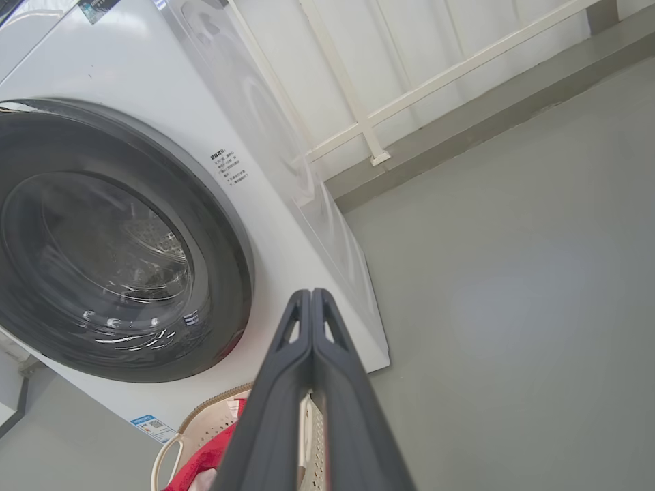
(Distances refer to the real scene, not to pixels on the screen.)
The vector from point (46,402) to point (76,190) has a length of one hundred thirty-six centimetres.
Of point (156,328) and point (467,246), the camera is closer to point (156,328).
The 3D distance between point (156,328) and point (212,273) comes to nineteen centimetres.
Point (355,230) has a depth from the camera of one hundred three centimetres.
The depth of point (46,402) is one hundred twenty-five centimetres.
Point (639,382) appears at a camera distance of forty-two centimetres.
